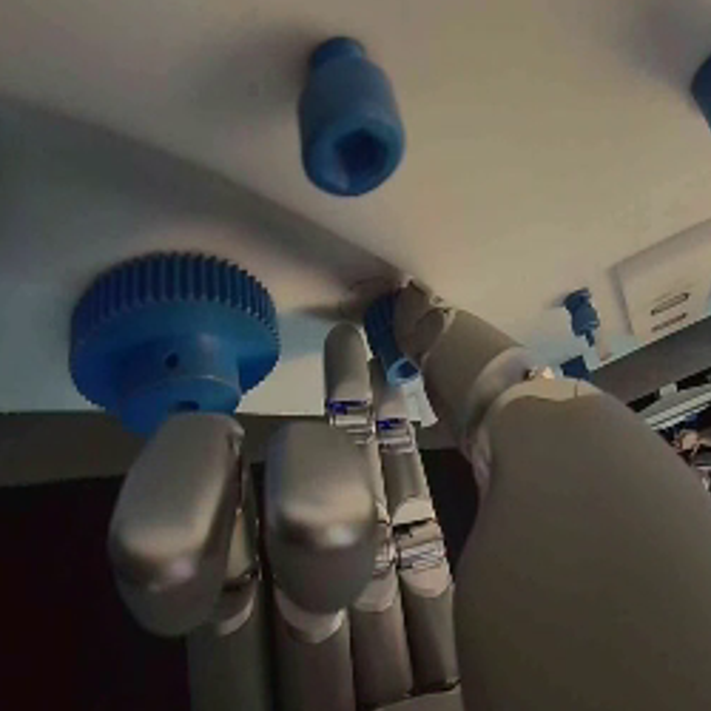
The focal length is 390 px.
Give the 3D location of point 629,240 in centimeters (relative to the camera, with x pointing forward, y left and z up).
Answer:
(12.2, -10.1, 4.1)

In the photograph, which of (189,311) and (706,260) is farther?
(706,260)

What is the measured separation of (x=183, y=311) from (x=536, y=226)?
0.323 feet

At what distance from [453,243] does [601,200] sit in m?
0.047

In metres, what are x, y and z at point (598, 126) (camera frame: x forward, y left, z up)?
(0.072, -0.051, 0.046)

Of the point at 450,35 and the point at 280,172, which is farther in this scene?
the point at 280,172

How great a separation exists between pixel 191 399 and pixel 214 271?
0.029 meters

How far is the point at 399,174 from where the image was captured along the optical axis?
0.083m

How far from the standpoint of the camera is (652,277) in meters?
0.136

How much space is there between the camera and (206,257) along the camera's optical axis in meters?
0.093

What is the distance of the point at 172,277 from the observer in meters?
0.089

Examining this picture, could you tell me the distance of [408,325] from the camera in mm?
114

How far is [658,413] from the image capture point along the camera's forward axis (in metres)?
1.237

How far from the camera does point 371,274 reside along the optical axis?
11.6 cm

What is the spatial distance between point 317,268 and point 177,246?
37mm

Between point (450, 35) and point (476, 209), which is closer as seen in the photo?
point (450, 35)

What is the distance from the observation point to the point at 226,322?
3.95 inches

